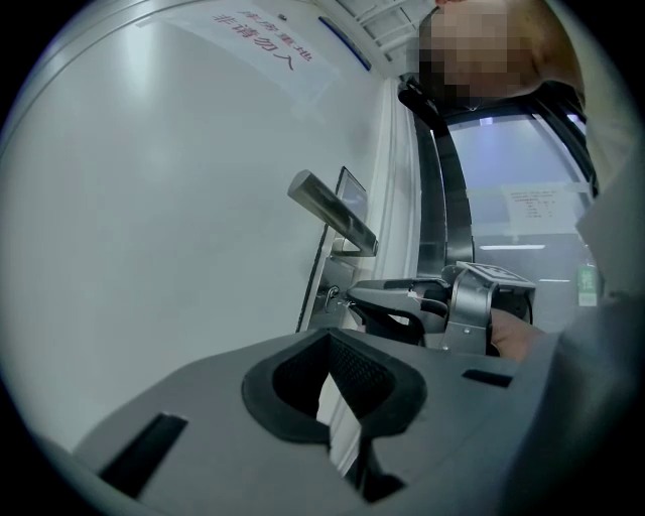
How far does the camera sit from the plate at pixel 325,278? A rough figure will do.

about 19 centimetres

What's nearer the camera in this picture, point 380,352 or point 346,258?

point 380,352

Which lies at the greater depth: the key at pixel 341,298 or point 288,269?

the key at pixel 341,298

How far is point 329,273 from me, looking through this camera? A rough figure will do.

about 20 centimetres

